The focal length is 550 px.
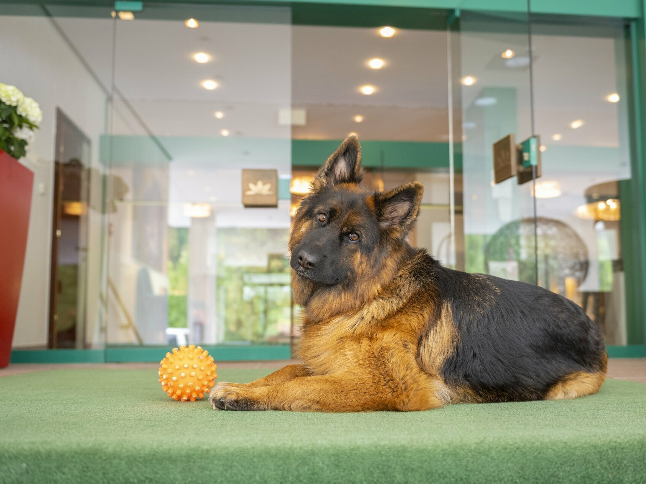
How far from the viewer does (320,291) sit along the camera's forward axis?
2409 mm

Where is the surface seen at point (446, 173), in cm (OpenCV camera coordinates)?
(203, -113, 896)

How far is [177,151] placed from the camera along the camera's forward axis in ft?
21.7

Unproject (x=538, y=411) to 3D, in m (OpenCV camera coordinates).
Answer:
(0.79, 0.62, 2.00)

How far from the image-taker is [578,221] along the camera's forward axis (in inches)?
279

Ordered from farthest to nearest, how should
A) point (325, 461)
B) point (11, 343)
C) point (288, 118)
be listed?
point (288, 118)
point (11, 343)
point (325, 461)

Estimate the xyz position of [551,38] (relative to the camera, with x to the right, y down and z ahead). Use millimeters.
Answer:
(2726, -2435, 6496)

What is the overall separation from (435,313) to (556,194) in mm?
5769

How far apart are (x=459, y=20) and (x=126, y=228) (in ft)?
14.7

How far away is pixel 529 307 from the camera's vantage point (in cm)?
236

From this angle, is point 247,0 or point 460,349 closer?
point 460,349

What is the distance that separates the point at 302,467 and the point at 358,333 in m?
0.88

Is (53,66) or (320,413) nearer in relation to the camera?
(320,413)

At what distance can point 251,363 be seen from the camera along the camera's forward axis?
5.19 m

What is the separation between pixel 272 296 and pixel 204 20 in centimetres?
330

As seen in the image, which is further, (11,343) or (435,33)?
(435,33)

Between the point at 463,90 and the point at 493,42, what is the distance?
31.6 inches

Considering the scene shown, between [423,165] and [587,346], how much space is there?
719 cm

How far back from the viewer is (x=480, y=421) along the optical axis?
1.76 m

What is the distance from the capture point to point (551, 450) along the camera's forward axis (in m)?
1.44

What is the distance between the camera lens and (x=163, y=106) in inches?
261

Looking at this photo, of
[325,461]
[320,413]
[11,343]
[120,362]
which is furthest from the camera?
[120,362]

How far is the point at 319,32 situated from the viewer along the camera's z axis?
22.5 feet
